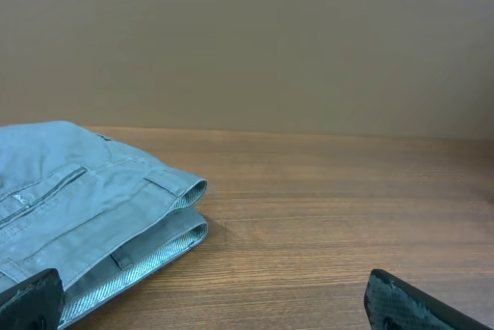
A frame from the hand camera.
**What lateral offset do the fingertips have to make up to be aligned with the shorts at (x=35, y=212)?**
164mm to the left

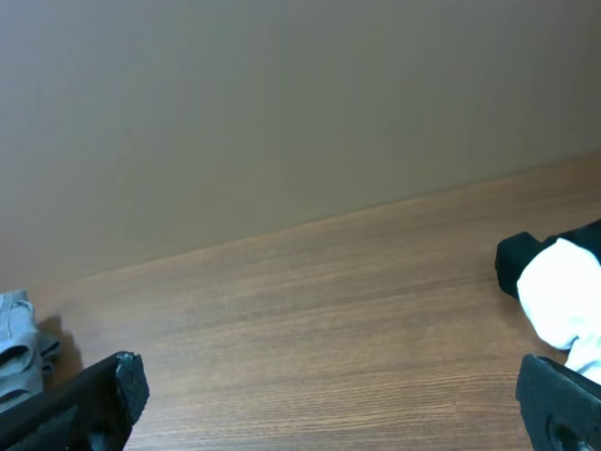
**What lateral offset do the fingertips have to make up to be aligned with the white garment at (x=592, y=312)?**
182mm to the right

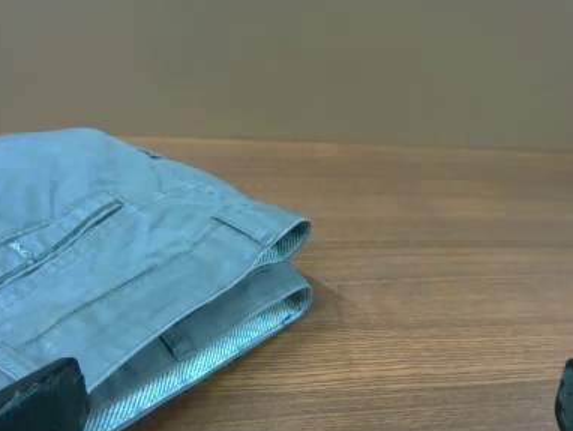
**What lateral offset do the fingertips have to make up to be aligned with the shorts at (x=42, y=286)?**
158mm to the left

